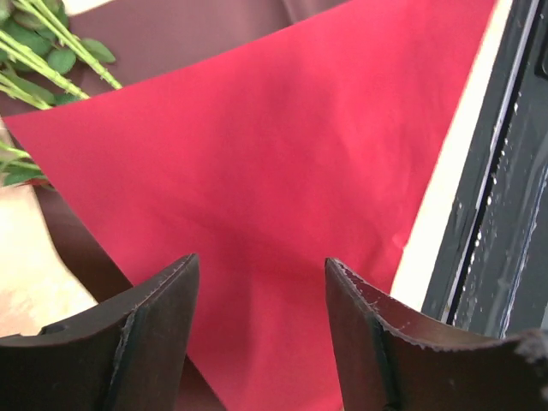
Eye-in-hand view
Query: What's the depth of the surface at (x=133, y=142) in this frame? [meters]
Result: 0.184
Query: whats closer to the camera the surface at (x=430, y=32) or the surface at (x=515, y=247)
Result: surface at (x=430, y=32)
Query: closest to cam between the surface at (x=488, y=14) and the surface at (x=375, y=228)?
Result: surface at (x=375, y=228)
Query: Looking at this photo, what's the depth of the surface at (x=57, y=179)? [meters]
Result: 0.158
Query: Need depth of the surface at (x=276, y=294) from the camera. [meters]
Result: 0.227
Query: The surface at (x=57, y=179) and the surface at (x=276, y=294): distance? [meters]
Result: 0.144
